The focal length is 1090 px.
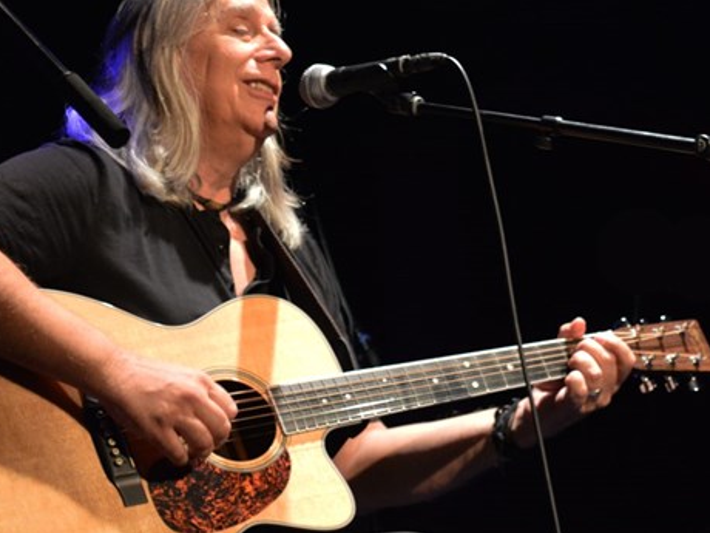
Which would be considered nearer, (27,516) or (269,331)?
(27,516)

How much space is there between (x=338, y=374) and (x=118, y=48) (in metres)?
1.17

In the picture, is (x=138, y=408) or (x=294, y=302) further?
(x=294, y=302)

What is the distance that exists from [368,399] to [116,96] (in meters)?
1.10

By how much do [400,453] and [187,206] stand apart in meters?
0.89

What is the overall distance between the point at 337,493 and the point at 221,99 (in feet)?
3.60

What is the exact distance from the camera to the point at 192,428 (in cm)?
226

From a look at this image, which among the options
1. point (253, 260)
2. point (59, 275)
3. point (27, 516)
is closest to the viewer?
point (27, 516)

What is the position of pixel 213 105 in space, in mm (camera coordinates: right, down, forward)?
(-382, -435, 2931)

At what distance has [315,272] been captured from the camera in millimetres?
3094

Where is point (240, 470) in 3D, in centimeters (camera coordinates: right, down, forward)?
(-26, 45, 241)

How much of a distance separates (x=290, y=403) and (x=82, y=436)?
1.75 ft

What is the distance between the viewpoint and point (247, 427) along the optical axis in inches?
97.8

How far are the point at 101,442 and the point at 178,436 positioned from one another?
0.16 metres

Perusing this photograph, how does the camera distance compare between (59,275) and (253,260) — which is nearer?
(59,275)

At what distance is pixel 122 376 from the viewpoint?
2.24 meters

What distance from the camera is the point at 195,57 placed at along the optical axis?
2955 millimetres

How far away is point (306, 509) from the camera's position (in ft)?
8.13

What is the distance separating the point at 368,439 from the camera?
302 cm

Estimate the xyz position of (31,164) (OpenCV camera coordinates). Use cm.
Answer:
(-75, -24, 249)

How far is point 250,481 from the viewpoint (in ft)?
7.92

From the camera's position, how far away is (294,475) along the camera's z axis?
8.22 ft

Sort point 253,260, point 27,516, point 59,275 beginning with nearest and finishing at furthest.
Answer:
point 27,516 → point 59,275 → point 253,260
